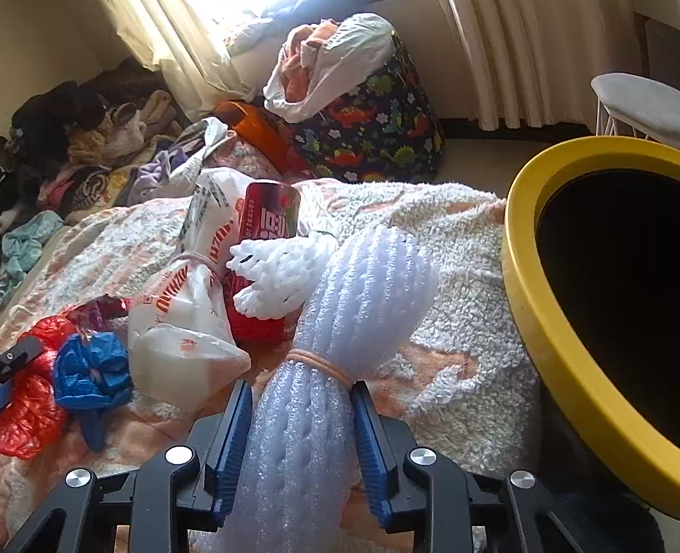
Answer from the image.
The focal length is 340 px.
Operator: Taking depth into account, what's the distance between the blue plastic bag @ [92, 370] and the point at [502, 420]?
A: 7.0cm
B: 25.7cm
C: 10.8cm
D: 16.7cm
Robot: B: 25.7cm
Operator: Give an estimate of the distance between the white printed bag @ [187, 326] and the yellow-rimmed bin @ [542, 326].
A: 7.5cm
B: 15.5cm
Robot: B: 15.5cm
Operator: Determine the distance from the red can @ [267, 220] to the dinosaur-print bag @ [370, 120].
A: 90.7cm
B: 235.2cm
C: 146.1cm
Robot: A: 90.7cm
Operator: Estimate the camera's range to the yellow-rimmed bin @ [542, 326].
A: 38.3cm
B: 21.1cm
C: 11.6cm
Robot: C: 11.6cm
